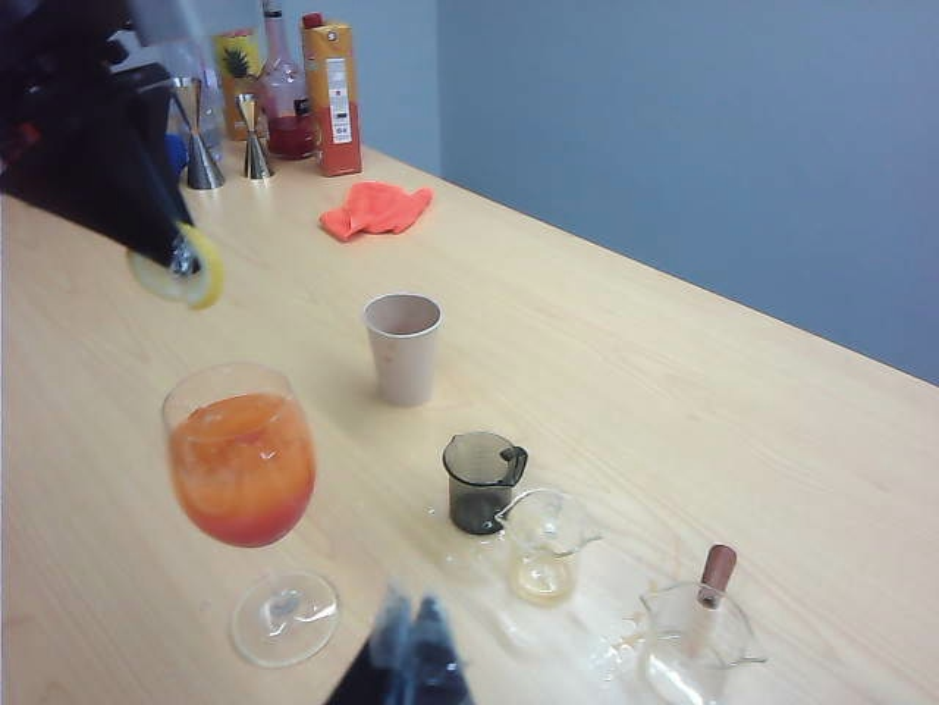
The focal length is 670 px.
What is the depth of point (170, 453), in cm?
35.6
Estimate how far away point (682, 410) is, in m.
0.66
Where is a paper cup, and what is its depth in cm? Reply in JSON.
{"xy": [402, 322], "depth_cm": 66.5}
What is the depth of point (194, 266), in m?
0.33
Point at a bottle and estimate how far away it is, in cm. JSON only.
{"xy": [285, 103], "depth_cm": 116.2}
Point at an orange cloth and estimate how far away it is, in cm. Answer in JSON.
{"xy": [376, 206], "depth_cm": 99.1}
